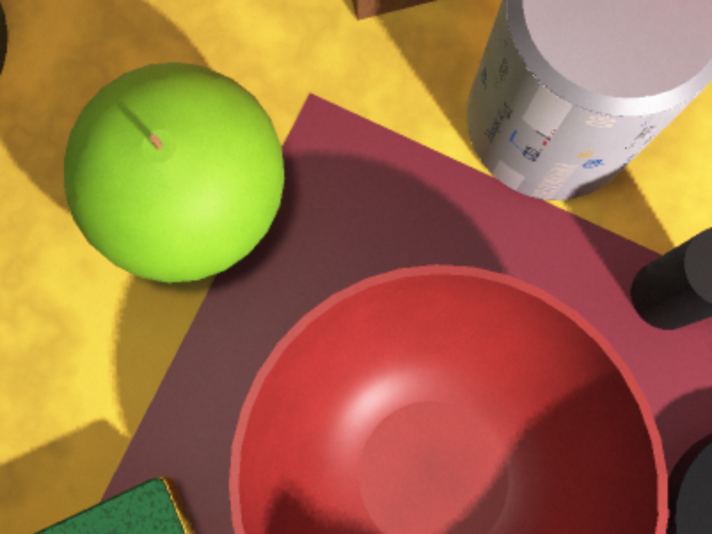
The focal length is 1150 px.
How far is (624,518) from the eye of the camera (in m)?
0.391

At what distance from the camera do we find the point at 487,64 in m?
0.378

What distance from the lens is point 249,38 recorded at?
1.489 ft

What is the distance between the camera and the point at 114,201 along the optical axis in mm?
374

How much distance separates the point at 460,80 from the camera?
452 millimetres

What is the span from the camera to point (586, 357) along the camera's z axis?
1.286 ft

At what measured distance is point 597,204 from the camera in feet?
1.460

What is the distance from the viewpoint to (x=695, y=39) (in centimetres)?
32.7

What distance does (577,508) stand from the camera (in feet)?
1.345
